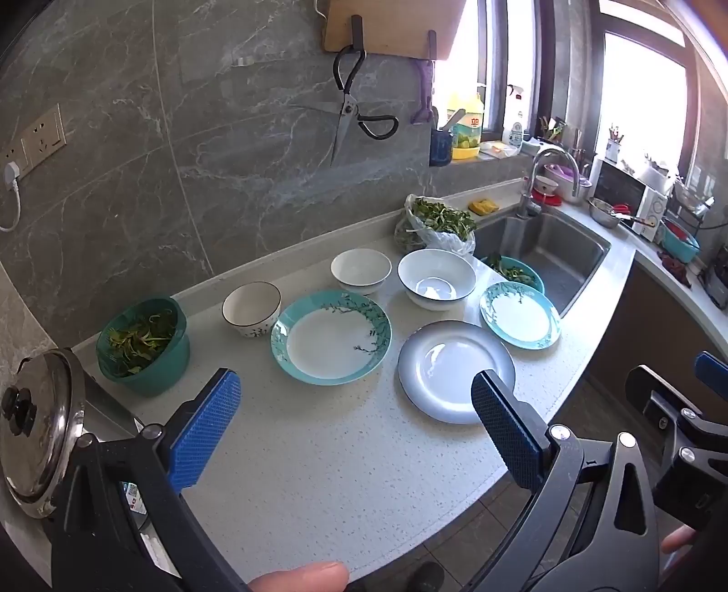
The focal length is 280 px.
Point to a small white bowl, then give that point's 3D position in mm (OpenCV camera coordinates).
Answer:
[361, 270], at (5, -75, 629)

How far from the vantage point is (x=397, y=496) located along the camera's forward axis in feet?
1.025

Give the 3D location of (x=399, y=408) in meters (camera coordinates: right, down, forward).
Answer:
(0.063, 0.161, 0.410)

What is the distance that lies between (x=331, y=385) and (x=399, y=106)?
56.0cm

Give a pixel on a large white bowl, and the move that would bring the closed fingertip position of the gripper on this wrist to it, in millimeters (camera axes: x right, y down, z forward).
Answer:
(436,278), offset (169, -90, 468)

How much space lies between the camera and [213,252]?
47.5cm

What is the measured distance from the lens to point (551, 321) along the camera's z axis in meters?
0.503

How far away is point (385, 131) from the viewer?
0.502 meters

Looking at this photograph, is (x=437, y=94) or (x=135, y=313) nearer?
(x=135, y=313)

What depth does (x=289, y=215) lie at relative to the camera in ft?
1.712

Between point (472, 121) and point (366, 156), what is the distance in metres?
0.386

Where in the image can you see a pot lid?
(41, 428)

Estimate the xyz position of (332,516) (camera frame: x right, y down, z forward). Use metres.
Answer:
(-0.034, 0.282, 0.296)

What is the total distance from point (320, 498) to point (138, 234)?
503mm

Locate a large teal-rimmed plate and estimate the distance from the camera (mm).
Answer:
(331, 336), 511 mm

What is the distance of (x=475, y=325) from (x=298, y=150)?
0.461 meters

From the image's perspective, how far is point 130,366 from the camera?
1.224 feet

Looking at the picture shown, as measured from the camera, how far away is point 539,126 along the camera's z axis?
0.923m

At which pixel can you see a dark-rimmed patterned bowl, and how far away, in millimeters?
(251, 308), 559 millimeters

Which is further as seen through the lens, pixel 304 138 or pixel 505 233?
pixel 505 233

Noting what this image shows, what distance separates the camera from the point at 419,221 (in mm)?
606

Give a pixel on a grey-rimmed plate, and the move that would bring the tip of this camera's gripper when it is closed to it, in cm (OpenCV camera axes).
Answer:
[456,370], offset (16.7, 7.9, 31.9)

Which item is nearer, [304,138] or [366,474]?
[366,474]
